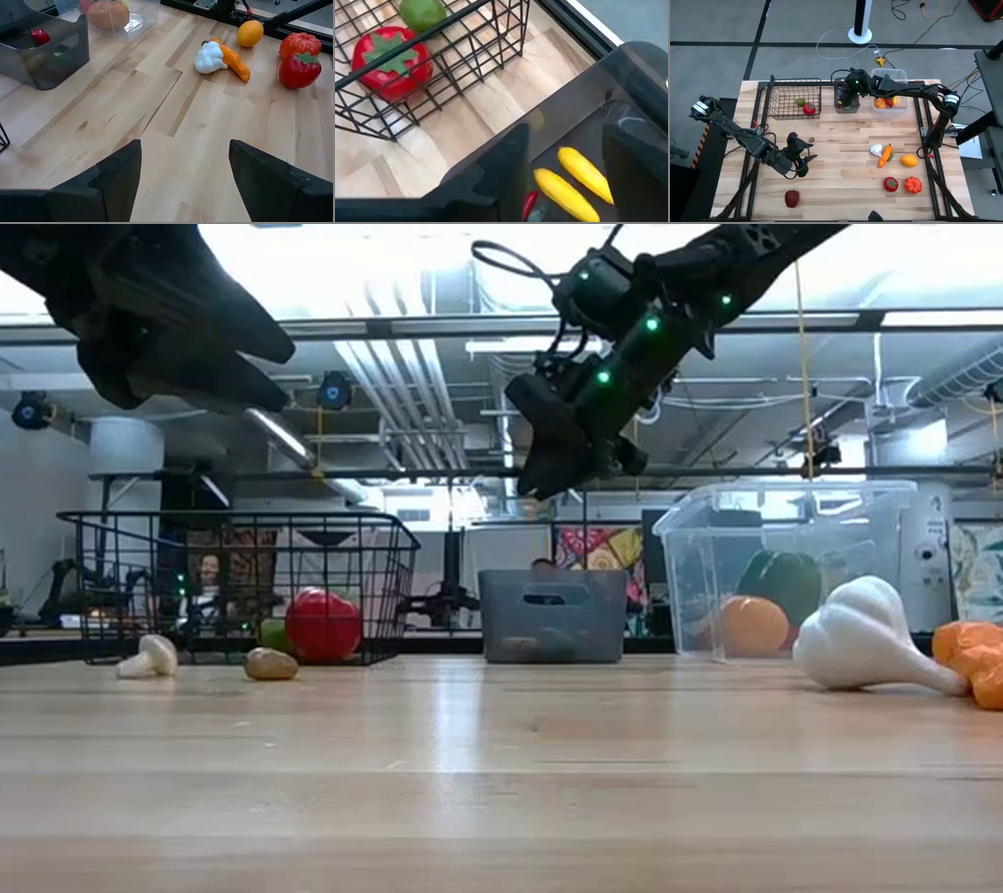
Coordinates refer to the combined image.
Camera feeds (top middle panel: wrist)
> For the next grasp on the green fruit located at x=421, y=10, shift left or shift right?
left
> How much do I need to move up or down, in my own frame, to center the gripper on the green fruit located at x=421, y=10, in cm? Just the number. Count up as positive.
2.6
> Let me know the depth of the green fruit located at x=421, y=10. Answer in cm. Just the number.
30.6
